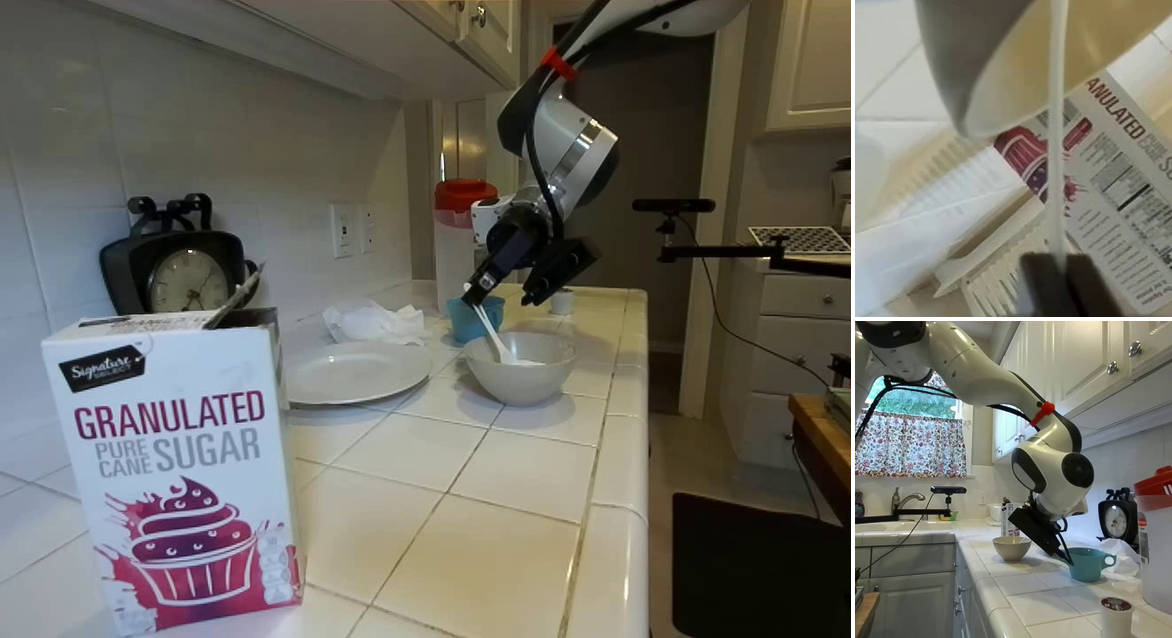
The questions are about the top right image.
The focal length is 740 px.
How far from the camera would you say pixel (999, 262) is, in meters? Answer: 1.135m
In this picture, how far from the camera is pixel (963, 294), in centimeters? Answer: 118.7cm
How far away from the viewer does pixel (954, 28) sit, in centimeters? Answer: 15.4cm
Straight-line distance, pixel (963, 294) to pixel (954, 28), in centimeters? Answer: 106.5cm
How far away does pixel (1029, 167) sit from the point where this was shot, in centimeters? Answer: 53.8cm
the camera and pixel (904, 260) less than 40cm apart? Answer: No
